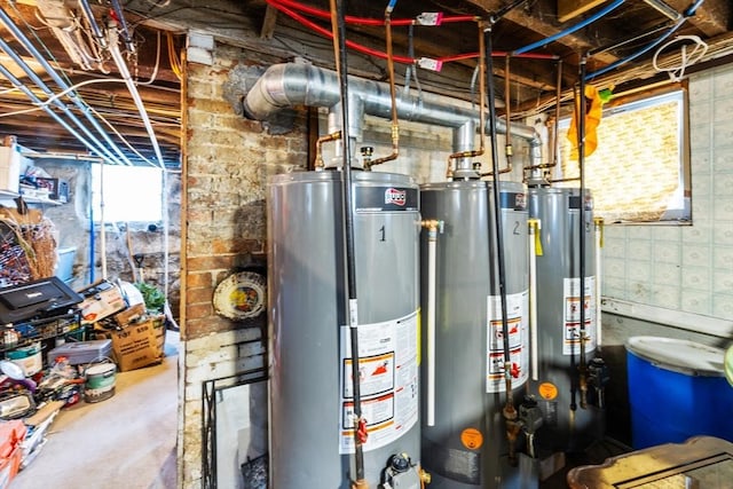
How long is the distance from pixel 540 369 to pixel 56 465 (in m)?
3.07

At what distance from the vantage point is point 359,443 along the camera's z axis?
100cm

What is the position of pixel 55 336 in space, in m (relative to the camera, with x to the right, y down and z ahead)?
(-3.11, 0.92, 3.33)

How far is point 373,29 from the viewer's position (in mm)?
1825

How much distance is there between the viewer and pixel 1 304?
2932 mm

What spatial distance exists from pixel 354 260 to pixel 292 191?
31 centimetres

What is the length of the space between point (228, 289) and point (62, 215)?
501 centimetres

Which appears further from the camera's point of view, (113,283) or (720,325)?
(113,283)

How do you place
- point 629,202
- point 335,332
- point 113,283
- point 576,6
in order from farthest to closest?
point 113,283 → point 629,202 → point 576,6 → point 335,332

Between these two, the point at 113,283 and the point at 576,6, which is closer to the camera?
the point at 576,6

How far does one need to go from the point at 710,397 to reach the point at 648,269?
2.58 ft

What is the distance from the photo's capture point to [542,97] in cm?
242

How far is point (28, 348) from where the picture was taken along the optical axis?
2920 mm

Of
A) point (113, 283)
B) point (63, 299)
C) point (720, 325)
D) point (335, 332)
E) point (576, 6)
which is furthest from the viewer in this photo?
point (113, 283)

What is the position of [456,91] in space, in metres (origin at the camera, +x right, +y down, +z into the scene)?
(0.62, -1.06, 2.31)

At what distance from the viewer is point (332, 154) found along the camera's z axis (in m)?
1.84

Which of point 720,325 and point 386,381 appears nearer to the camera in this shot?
point 386,381

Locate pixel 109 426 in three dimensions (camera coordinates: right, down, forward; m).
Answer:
(-2.01, 1.42, 2.60)

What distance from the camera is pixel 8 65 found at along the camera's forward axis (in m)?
2.07

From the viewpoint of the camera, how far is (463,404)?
1.48 m

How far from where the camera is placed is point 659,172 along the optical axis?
2.12 meters

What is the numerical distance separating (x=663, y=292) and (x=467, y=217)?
1.54 metres

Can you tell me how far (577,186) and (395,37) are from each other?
1775 mm
